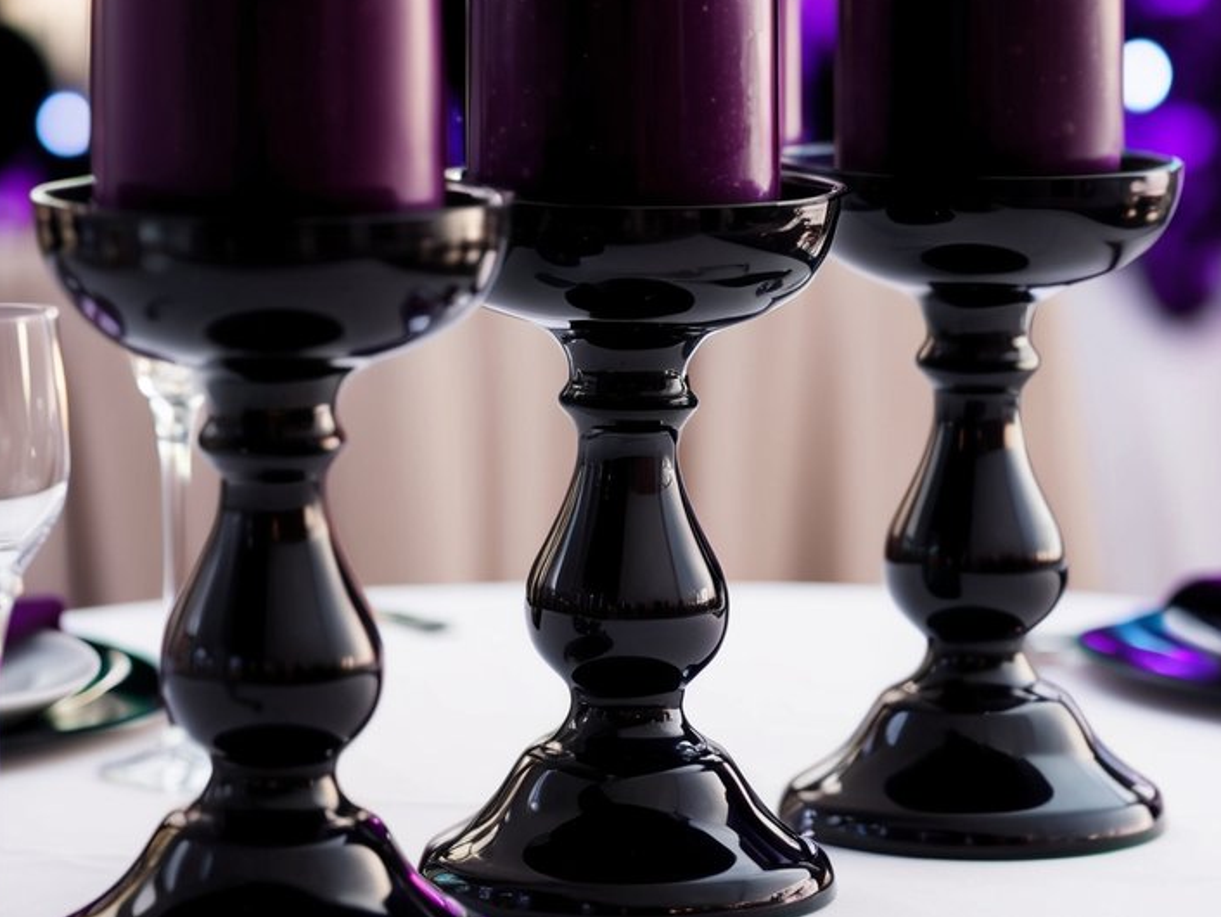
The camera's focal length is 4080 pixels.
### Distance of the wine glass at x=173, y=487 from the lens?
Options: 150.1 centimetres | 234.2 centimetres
150.1 centimetres

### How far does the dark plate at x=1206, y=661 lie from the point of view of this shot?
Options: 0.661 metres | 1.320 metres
1.320 metres

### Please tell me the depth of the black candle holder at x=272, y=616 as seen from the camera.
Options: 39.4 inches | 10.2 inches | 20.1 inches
39.4 inches

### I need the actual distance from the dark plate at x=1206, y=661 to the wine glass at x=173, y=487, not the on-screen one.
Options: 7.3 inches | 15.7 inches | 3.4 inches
15.7 inches

